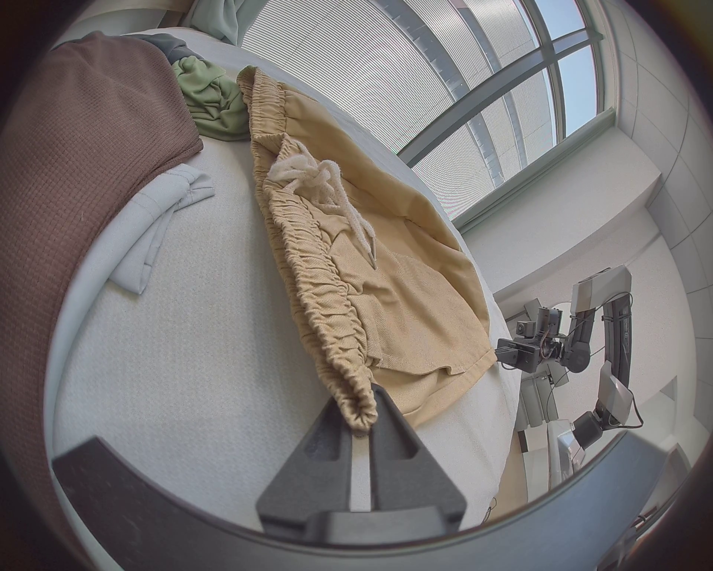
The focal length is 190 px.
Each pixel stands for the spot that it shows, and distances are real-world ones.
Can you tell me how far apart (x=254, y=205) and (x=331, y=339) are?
108 millimetres

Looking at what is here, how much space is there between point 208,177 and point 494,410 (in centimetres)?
44.7

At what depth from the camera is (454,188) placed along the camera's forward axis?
5.085 feet

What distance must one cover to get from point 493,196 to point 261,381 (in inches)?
89.71

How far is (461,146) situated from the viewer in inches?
46.59

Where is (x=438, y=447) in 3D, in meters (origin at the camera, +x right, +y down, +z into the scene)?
(0.067, 0.132, 0.122)

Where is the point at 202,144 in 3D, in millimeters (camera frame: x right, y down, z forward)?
(-115, -105, 98)

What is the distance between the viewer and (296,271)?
0.274ft

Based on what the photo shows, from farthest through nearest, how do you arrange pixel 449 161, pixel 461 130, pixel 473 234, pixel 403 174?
1. pixel 473 234
2. pixel 449 161
3. pixel 461 130
4. pixel 403 174

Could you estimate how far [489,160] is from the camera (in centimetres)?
130.5

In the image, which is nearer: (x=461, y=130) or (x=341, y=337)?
(x=341, y=337)

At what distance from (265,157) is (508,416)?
1.897 feet

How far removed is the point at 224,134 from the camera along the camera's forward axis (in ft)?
0.40

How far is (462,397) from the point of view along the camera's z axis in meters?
0.19

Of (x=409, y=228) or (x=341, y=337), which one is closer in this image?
(x=341, y=337)

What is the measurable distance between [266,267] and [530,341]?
455 millimetres

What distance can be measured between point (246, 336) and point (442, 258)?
300 millimetres

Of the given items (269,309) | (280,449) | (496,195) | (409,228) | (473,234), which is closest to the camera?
(280,449)

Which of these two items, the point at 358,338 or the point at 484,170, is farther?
the point at 484,170

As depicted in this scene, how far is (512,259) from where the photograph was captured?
62.12 inches

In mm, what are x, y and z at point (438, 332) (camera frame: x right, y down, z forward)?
(87, 49, 193)

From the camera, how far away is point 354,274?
0.10m

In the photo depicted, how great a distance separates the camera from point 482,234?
1.79 m
